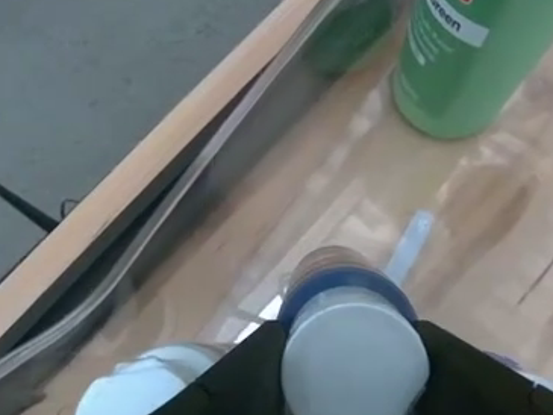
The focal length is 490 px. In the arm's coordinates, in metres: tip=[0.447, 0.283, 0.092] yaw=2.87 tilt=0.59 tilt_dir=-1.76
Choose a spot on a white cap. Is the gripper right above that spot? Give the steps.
White cap: pixel (352, 349)
Where the gripper would land: (359, 341)
Gap right in the image ≈ -0.001 m
Gap up in the image ≈ -0.002 m
Image right, in the arm's axes = (cos(yaw), sin(yaw)) = (cos(2.87), sin(2.87)) = (-0.963, 0.268)
Image up, in the arm's axes = (-sin(yaw), cos(yaw)) = (-0.268, -0.963)
Move = gap right × image right + gap up × image up = -0.001 × (-0.963, 0.268) + (-0.002) × (-0.268, -0.963) = (0.001, 0.002) m
New position = tip + move = (0.447, 0.283) + (0.001, 0.002) = (0.448, 0.285) m
Length of the move = √(0.001² + 0.002²) = 0.002 m
Lined up (within 0.02 m)? 0.002 < 0.02, so yes
